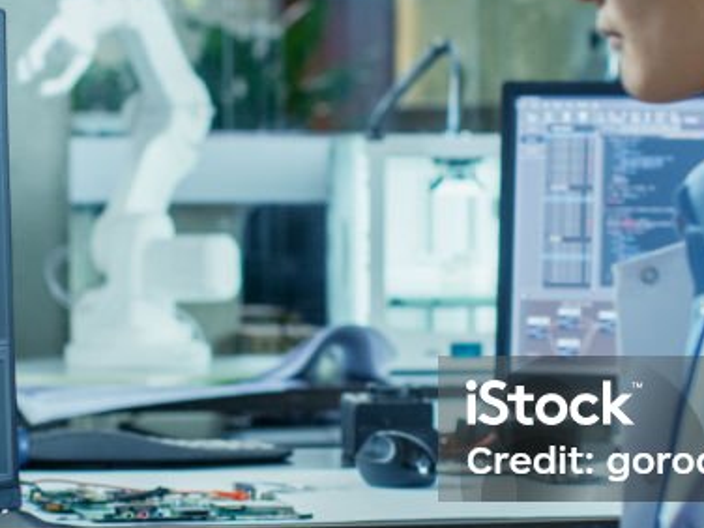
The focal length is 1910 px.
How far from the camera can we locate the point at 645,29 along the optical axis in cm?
102

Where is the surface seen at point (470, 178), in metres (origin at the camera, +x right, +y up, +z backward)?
(0.18, 0.13, -2.95)

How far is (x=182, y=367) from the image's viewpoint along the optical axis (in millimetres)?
3288

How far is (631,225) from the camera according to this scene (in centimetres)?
228

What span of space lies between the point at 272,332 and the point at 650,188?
1.86 meters

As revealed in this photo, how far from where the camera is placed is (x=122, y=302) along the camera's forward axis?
3293mm

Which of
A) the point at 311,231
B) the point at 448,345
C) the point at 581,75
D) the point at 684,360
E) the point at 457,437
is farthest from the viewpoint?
the point at 581,75

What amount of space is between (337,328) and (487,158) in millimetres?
353

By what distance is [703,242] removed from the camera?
3.68ft

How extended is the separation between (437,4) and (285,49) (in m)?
0.63

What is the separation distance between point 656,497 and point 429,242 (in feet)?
6.34

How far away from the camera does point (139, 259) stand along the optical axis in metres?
3.28

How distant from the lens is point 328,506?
1906 mm

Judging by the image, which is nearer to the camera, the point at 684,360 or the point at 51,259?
the point at 684,360

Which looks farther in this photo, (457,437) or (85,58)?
(85,58)

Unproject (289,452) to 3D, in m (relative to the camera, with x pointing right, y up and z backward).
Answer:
(-0.08, -0.23, -2.35)

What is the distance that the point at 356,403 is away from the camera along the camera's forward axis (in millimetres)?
2233

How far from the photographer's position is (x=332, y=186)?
132 inches

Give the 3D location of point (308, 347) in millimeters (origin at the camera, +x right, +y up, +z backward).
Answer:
(-66, -125, -2869)

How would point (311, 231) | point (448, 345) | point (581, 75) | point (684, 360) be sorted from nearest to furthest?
point (684, 360), point (448, 345), point (311, 231), point (581, 75)

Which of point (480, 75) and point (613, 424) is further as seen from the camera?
point (480, 75)

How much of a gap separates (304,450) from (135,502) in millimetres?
615

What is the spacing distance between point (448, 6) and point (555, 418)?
4.16 m
